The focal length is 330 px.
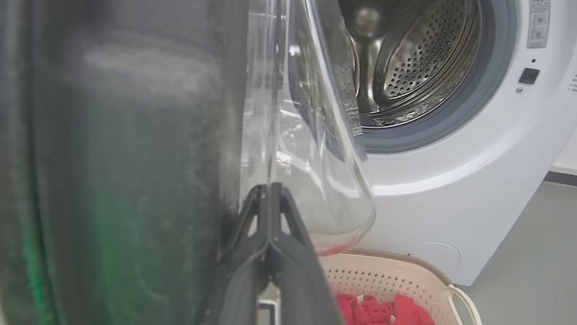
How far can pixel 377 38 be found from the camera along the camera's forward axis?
33.39 inches

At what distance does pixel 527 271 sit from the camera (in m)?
0.817

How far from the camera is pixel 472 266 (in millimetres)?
684

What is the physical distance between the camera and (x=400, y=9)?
80.8cm

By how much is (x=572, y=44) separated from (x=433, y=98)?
19.6 centimetres

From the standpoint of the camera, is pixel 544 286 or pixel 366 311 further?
pixel 544 286

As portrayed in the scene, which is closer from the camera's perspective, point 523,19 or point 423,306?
point 523,19

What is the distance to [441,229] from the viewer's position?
0.638 metres

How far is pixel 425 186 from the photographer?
59.7 cm

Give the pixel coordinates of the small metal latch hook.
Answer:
(266,316)

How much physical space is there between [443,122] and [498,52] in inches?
4.90

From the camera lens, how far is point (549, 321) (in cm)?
69.9

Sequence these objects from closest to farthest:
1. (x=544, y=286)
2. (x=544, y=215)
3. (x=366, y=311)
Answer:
1. (x=366, y=311)
2. (x=544, y=286)
3. (x=544, y=215)

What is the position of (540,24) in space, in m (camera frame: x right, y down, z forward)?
(0.351, -0.192, 0.457)

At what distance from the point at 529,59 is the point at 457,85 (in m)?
0.101

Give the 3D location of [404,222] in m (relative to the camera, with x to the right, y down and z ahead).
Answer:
(0.226, 0.117, 0.639)

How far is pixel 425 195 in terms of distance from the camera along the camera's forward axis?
0.602 meters
